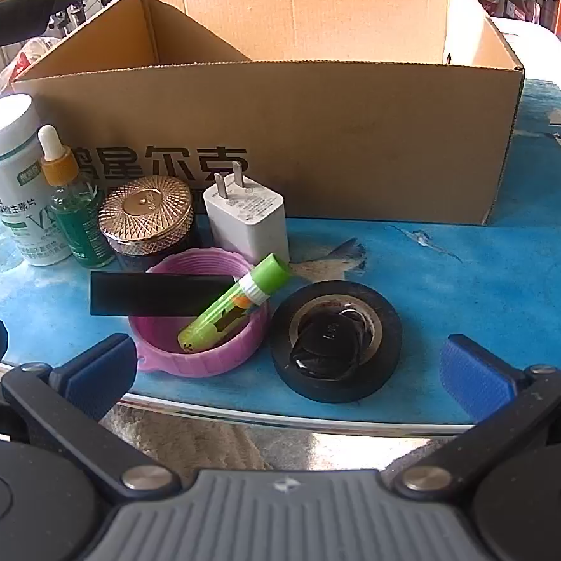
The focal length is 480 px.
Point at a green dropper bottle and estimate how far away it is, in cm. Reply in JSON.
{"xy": [71, 202], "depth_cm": 26.9}
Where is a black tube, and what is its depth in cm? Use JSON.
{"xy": [160, 294], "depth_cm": 23.6}
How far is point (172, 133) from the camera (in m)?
0.285
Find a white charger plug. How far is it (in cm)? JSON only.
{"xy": [247, 218], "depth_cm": 25.5}
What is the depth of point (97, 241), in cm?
28.9
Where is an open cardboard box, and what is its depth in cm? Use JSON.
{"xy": [312, 145], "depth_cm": 27.8}
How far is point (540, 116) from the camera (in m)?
0.409
